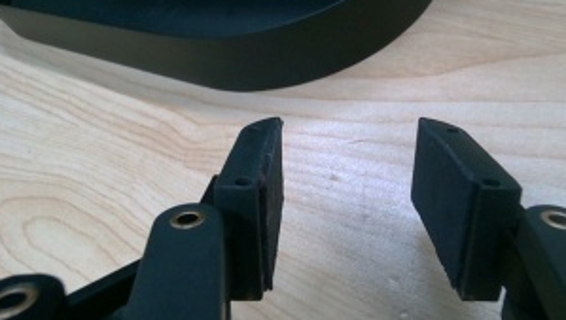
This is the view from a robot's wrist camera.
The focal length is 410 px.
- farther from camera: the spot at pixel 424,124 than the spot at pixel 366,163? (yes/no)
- no
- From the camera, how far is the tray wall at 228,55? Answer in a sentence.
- It's about 152 mm away.
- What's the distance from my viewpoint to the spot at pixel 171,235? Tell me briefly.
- 68 mm.
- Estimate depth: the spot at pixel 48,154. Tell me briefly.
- Roughly 189 mm.
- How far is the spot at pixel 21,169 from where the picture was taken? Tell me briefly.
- About 189 mm.
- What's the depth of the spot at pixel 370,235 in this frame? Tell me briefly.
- Approximately 121 mm.
